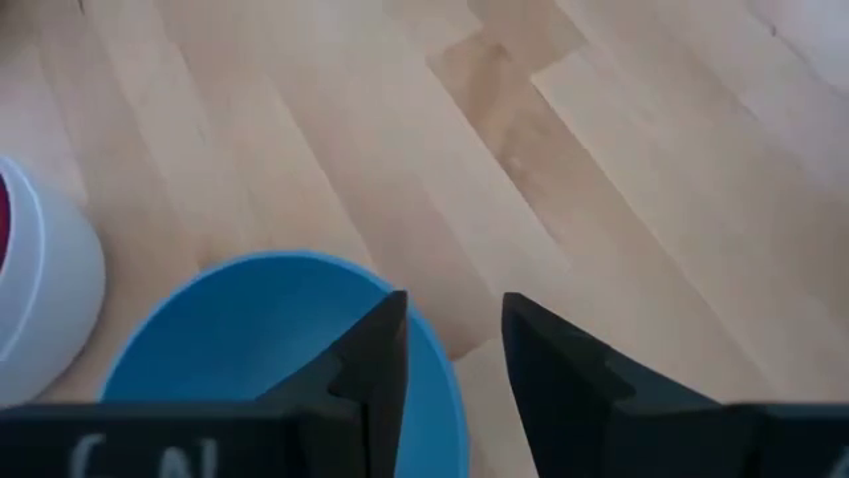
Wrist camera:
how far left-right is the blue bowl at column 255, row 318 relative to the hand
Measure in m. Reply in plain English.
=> For the blue bowl at column 255, row 318: 0.093 meters to the left.
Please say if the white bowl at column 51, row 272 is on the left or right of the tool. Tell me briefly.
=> Going by the photo, left.
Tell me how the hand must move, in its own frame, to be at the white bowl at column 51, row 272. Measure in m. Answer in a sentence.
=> Move the gripper 0.202 meters to the left, 0.037 meters down and 0.101 meters forward.
